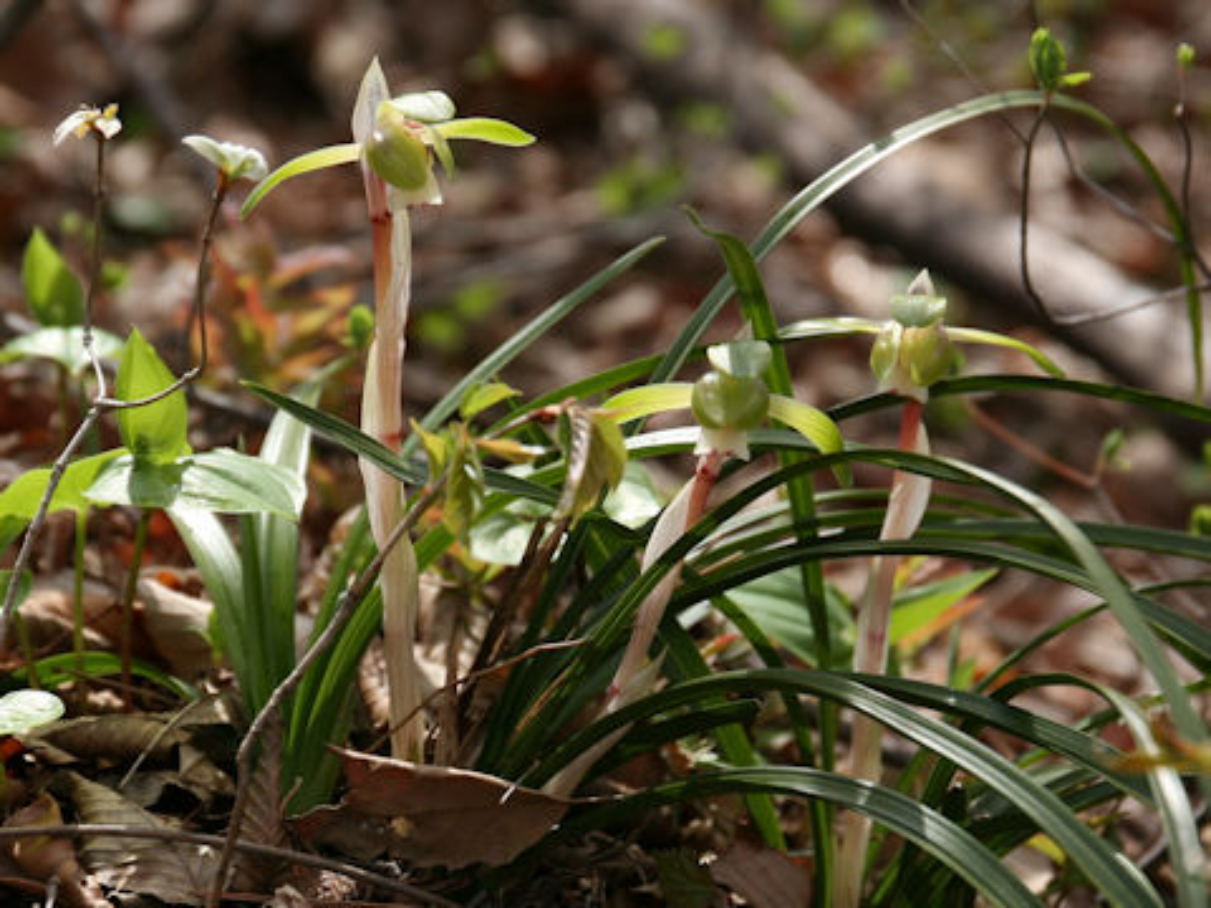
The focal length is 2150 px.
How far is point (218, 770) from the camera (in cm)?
62.0
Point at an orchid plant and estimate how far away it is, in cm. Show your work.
Position in the image: (389, 203)
Endpoints: (374, 61), (399, 757)
Apparent span = √((399 − 374)² + (757 − 61)²) = 696 px
Physical span ≈ 17.5 cm
Distance = focal length × physical span ÷ apparent span = 2150 × 17.5 ÷ 696 = 54.1 cm
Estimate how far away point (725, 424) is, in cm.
51.2
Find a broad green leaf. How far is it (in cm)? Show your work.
Position in the image: (278, 546)
Endpoints: (251, 704), (296, 389)
Apparent span = √((296 − 251)² + (704 − 389)²) = 318 px
Physical span ≈ 9.3 cm
Distance = focal length × physical span ÷ apparent span = 2150 × 9.3 ÷ 318 = 62.9 cm
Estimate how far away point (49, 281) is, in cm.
73.8
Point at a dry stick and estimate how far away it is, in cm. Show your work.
Position in the image: (483, 674)
Endpoints: (372, 747), (581, 639)
Apparent span = √((581 − 372)² + (747 − 639)²) = 235 px
Physical span ≈ 6.1 cm
Distance = focal length × physical span ÷ apparent span = 2150 × 6.1 ÷ 235 = 55.8 cm
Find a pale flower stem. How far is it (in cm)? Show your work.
Position in the image: (382, 485)
Endpoints: (382, 213), (402, 757)
Apparent span = √((402 − 382)² + (757 − 213)²) = 544 px
Physical span ≈ 14.2 cm
Distance = focal length × physical span ÷ apparent span = 2150 × 14.2 ÷ 544 = 56.1 cm
